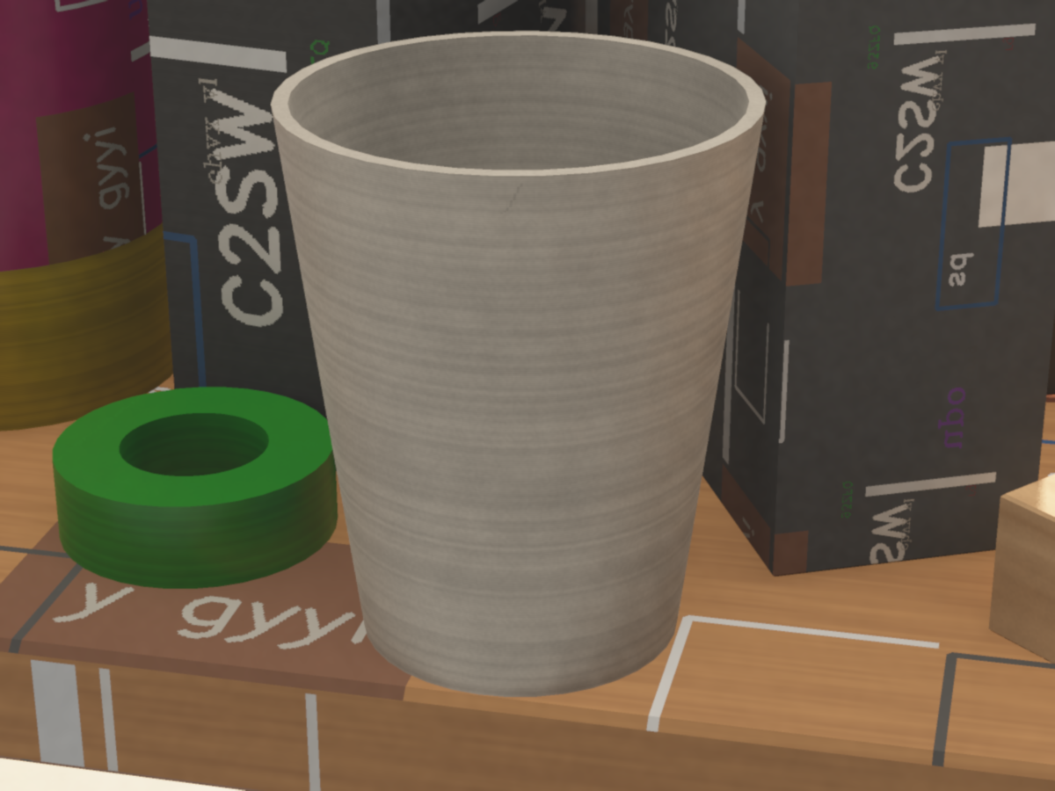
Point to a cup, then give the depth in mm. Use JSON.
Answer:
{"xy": [519, 336], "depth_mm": 403}

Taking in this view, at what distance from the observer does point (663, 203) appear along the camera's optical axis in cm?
39.8

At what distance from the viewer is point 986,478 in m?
0.49

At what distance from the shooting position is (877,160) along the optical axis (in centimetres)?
45.1

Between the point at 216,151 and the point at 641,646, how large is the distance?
0.15 meters

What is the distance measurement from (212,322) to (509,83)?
0.10 m

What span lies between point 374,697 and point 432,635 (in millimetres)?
18

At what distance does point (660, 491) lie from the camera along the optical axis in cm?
43.3

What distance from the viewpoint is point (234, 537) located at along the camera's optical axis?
480 mm

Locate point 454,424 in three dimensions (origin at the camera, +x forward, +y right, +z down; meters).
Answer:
(0.414, -0.013, 0.005)

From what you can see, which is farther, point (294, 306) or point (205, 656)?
point (294, 306)

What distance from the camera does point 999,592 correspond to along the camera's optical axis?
18.14 inches

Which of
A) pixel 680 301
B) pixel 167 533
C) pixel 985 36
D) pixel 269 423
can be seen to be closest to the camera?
pixel 680 301

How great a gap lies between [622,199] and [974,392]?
0.12 metres

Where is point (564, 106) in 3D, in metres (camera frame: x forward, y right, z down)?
(0.470, 0.007, -0.058)

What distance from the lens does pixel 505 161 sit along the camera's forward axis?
474 mm

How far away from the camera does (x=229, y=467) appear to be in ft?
1.71

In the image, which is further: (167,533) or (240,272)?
(240,272)
